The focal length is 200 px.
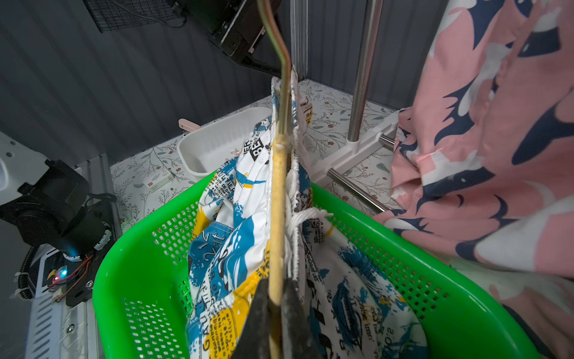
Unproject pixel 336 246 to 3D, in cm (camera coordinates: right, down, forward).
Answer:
(6.9, 7.7, 23.9)

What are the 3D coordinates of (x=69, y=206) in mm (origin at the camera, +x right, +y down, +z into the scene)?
(-300, 41, 288)

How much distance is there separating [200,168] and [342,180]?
31.7 centimetres

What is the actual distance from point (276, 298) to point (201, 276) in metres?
0.22

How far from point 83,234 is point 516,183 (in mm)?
527

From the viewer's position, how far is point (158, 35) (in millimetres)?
515

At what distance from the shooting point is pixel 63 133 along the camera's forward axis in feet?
1.64

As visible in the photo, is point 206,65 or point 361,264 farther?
point 206,65

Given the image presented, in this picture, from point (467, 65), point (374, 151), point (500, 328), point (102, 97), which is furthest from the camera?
point (102, 97)

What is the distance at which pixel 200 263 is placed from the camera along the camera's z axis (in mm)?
264

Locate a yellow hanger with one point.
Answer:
(277, 202)

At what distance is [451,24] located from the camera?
10.59 inches

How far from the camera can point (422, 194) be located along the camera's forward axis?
29.0 centimetres

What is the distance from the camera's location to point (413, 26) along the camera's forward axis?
0.49 meters

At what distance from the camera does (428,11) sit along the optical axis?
0.45 metres

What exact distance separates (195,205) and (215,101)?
48.5 cm

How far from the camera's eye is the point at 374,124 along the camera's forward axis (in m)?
0.54

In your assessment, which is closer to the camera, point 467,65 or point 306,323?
point 306,323
